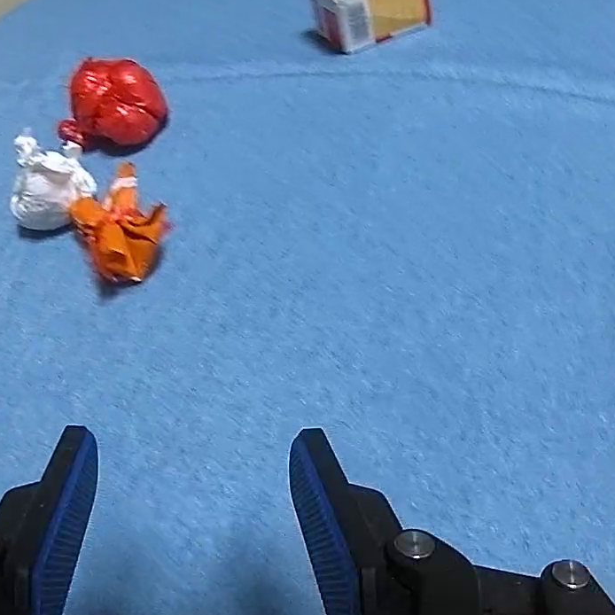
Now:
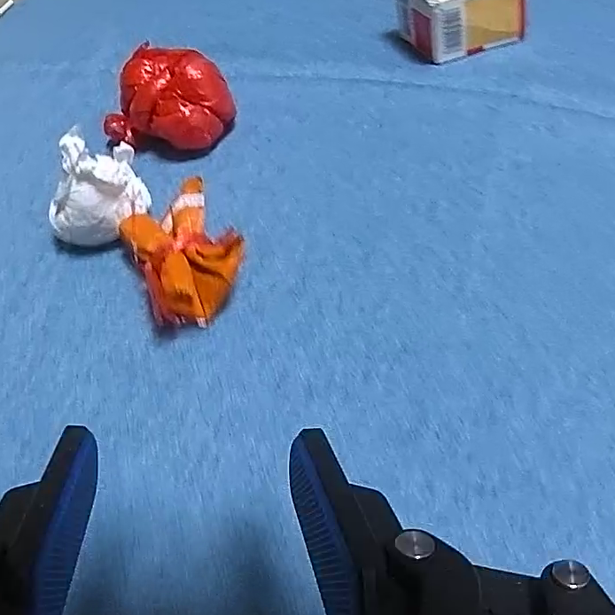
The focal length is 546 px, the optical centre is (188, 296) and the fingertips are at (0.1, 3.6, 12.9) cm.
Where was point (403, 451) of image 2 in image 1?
[303, 368]
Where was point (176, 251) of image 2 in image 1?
[112, 222]
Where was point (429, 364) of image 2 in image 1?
[326, 298]
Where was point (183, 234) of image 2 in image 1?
[119, 209]
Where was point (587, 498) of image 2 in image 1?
[478, 401]
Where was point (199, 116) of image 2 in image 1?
[135, 115]
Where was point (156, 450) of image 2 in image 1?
[100, 387]
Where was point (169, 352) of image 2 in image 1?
[111, 307]
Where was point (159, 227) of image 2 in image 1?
[101, 206]
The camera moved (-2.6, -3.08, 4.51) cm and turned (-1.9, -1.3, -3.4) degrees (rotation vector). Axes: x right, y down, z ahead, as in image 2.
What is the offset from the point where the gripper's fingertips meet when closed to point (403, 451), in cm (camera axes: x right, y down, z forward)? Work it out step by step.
In image 1: (303, 368)
Lens distortion: too large to triangulate
Depth by eye: about 18.6 cm
Right of the camera: about 8.0 cm
Down from the camera: about 5.8 cm
From the fingertips = (right, down, depth) - fingertips = (8.0, 5.8, 18.6) - (0.1, 3.6, 12.9) = (7.9, 2.2, 5.7) cm
Between the fingers? no
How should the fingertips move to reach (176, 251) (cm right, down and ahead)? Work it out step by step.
In image 1: (112, 222)
Lens distortion: small
Corrected for the turn = (112, 222) rotated by (1.9, 1.3, 3.4) degrees = (129, 200)
Parallax in y = 200 - 251 = -51 px
Pixels from centre = 200 - 296 = -96 px
Depth = (focal length * move down - pixels from centre * move ahead) / parallax = (546 * (-3.08) - (-96) * 4.51) / (-51) = (-1681.68 - (-432.96)) / (-51) = -1248.72 / (-51) = 24.5 cm
Right of the camera = (x - centre x) * depth / focal length = (176 - 188) * 24.5 / 546 = -0.5 cm
Down from the camera = (y - centre y) * depth / focal length = (251 - 296) * 24.5 / 546 = -2.0 cm
From the fingertips = (right, down, depth) - fingertips = (-0.5, -2.0, 24.5) - (0.1, 3.6, 12.9) = (-0.6, -5.6, 11.6) cm
Between the fingers? no
